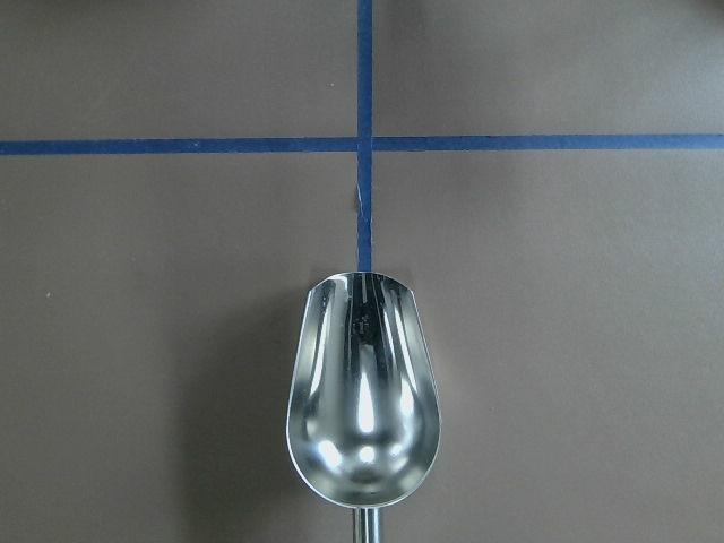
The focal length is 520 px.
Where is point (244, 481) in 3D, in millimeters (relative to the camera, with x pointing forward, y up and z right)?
(369, -149, -84)

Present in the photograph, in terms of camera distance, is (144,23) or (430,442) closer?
(430,442)

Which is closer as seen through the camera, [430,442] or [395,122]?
[430,442]

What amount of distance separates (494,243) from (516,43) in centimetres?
13.9

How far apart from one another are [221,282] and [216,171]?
0.255ft

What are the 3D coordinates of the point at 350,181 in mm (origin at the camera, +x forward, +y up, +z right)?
(365, 62, -9)

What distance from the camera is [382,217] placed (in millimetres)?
365

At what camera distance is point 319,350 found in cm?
34.0

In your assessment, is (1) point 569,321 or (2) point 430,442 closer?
(2) point 430,442

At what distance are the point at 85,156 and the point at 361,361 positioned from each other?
0.241 metres

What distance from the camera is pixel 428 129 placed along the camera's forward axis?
14.31 inches

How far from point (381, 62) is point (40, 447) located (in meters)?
0.364

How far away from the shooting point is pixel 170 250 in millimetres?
368

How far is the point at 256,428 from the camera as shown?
368 mm

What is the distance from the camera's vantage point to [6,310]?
14.58 inches

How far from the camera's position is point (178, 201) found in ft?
1.205

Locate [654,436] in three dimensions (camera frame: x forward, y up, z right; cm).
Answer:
(36.3, -11.6, 20.3)

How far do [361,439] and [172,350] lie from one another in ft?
0.482

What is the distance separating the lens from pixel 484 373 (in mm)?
365

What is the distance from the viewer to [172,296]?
368 millimetres

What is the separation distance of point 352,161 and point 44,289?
23.6cm
